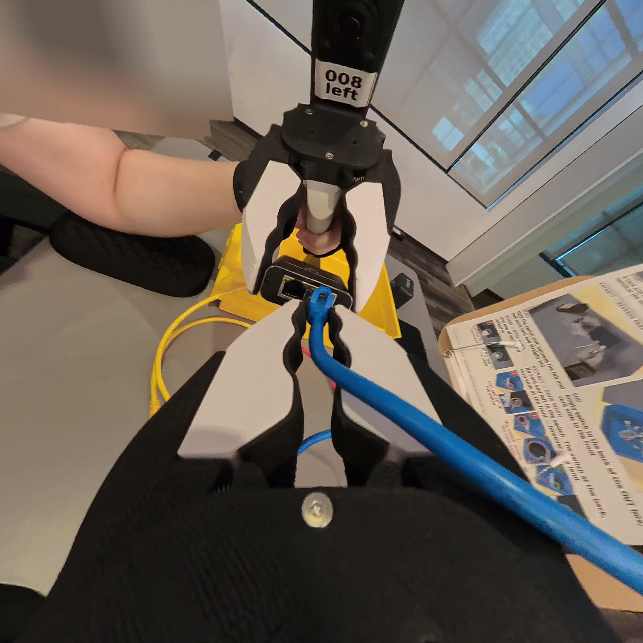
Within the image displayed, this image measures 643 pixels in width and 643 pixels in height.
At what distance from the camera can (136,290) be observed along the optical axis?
13.97 inches

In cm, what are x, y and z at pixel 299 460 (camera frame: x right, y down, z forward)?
(-2.8, 18.0, 34.7)

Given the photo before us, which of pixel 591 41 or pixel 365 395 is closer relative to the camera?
pixel 365 395

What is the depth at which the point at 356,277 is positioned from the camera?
0.163 metres

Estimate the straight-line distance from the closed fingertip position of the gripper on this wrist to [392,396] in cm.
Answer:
8.5

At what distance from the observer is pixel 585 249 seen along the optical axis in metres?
3.512

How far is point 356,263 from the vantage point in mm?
166

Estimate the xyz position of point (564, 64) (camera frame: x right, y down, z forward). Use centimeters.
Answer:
(196.9, -208.3, 218.4)

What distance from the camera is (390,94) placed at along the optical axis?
2.339 meters

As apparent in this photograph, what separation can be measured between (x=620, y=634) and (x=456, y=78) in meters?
4.070

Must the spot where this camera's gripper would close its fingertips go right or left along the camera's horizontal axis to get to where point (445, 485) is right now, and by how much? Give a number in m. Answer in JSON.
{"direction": "right", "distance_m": 0.028}

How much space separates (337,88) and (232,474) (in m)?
0.226

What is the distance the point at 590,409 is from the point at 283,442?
0.394 m

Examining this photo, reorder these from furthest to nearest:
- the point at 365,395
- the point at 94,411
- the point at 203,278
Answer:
1. the point at 203,278
2. the point at 94,411
3. the point at 365,395

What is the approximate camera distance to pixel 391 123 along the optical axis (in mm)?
2488

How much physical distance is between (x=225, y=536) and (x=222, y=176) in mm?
337

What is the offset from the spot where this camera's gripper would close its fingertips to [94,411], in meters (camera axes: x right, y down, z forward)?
(-0.221, 0.095, 0.120)

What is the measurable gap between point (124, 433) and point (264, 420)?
0.921ft

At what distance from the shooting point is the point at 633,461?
26.4cm

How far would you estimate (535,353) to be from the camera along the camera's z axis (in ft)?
1.191

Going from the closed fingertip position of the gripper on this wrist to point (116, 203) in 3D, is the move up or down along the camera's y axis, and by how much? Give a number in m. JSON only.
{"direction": "up", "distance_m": 0.130}

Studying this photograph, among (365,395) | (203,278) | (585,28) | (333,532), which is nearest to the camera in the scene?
(333,532)

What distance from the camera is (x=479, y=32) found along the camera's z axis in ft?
6.768

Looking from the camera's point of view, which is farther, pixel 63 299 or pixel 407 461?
pixel 63 299

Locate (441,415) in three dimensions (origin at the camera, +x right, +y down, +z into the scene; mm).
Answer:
(32, 25, 72)

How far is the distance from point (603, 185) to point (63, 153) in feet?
12.725

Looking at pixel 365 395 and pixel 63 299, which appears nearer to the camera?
pixel 365 395
